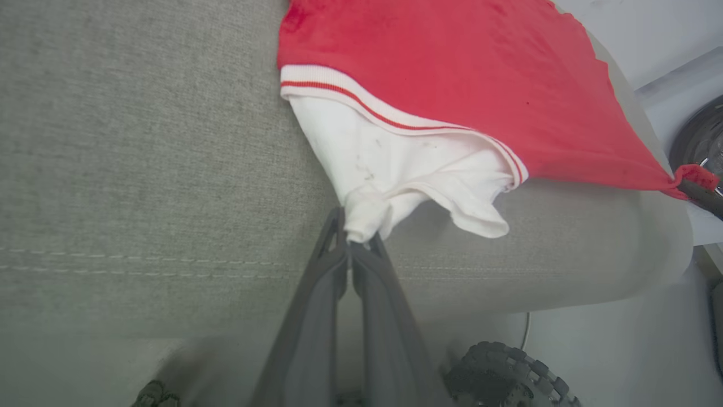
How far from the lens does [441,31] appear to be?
21.4cm

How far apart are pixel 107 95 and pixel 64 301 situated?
0.278 feet

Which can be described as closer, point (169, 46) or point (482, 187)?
point (169, 46)

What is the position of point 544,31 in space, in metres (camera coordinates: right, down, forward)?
(0.209, -0.184, 0.306)

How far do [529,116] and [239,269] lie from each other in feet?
0.835

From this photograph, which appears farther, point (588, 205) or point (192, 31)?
point (588, 205)

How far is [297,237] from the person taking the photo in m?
0.142

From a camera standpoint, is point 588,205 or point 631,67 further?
point 631,67

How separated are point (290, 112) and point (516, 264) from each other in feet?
0.668

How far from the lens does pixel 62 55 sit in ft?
0.358

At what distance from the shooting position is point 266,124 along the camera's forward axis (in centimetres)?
14.1

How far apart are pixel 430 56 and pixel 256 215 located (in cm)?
16.5

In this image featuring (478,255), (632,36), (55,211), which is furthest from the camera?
(632,36)

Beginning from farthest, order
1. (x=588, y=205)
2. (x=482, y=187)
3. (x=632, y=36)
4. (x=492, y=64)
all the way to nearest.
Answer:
(x=632, y=36), (x=588, y=205), (x=492, y=64), (x=482, y=187)

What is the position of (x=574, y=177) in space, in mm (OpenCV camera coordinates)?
(198, -15, 251)

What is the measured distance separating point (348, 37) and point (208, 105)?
0.095 m

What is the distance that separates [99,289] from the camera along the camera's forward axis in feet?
0.347

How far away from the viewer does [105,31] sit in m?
0.118

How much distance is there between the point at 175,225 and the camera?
0.383ft

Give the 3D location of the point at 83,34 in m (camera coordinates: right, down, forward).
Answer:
(-0.122, -0.070, 0.114)

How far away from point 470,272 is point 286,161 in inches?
5.82

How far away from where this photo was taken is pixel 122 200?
109 millimetres

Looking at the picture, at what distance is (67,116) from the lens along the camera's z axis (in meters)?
0.105
